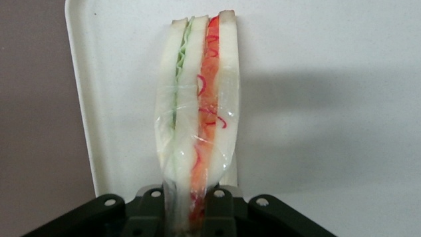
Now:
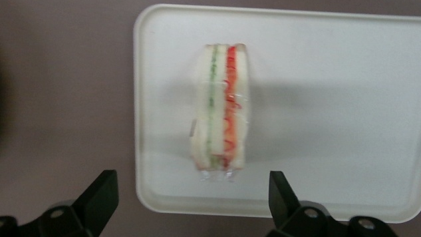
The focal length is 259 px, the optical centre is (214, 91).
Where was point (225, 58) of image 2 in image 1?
[202, 40]
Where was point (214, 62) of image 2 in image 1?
[182, 49]
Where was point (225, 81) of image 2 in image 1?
[200, 77]
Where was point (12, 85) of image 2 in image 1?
out of view
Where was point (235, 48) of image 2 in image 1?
[218, 19]
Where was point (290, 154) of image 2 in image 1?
[329, 181]
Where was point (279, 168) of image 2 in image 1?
[312, 204]
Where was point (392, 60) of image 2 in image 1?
out of view
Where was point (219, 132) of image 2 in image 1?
[184, 175]
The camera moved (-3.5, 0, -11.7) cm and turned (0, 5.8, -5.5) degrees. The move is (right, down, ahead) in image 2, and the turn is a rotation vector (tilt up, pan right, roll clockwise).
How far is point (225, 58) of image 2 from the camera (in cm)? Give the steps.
Match in image 1: (202, 40)
Lens distortion: small
Without the rotation = (202, 40) rotated by (0, -5.8, 5.5) degrees = (181, 37)
Parallax in x = 181 - 225 = -44 px
Pixels from centre = 181 - 214 = -33 px
Depth = (focal length * move right - pixels from centre * move ahead) / parallax = (259 * (-3.5) - (-33) * (-11.7)) / (-44) = (-906.5 - 386.1) / (-44) = -1292.6 / (-44) = 29.4 cm
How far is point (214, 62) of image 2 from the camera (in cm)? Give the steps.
Match in image 1: (182, 49)
Lens distortion: small
Without the rotation = (182, 49) rotated by (0, -5.8, 5.5) degrees = (159, 44)
Parallax in x = 159 - 214 = -55 px
Pixels from centre = 159 - 214 = -55 px
Depth = (focal length * move right - pixels from centre * move ahead) / parallax = (259 * (-3.5) - (-55) * (-11.7)) / (-55) = (-906.5 - 643.5) / (-55) = -1550 / (-55) = 28.2 cm
